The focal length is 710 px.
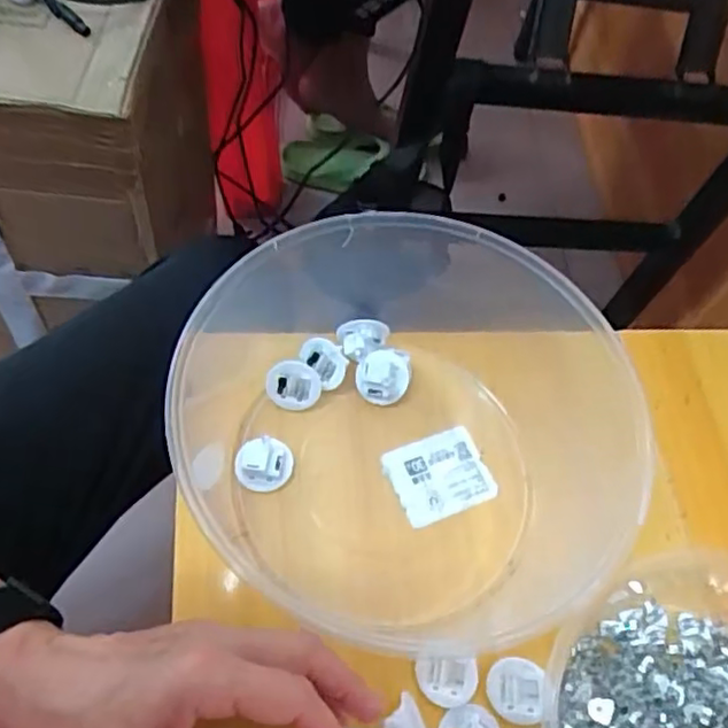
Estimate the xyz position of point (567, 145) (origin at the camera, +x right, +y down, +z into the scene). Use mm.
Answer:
(359, -385, 1255)

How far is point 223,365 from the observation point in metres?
0.447

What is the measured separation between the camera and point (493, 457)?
435 mm

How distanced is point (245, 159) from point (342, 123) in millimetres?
291

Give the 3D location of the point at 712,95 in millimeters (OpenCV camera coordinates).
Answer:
(326, -251, 667)

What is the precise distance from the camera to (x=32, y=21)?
1.952 feet

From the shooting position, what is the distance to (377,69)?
4.624 feet

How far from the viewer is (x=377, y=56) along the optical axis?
1365 mm

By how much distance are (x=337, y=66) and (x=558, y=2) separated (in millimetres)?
494

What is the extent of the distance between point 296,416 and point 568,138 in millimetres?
995

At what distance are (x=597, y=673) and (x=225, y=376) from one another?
271 millimetres

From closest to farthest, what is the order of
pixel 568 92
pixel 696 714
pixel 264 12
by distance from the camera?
pixel 696 714 → pixel 568 92 → pixel 264 12

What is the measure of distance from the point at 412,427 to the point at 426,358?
0.049 metres

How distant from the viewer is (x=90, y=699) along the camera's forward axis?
28.1 centimetres

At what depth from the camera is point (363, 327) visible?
434 millimetres

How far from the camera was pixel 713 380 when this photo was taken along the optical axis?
0.494 meters

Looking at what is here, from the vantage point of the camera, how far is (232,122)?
0.883 meters

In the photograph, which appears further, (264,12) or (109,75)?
(264,12)

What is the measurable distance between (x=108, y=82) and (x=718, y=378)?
0.516 m

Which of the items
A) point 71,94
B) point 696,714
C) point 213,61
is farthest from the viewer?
point 213,61

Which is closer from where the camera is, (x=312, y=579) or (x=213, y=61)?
(x=312, y=579)

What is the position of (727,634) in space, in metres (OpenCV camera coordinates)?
(0.203, 0.151, 0.399)

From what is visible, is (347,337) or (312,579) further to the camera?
(347,337)
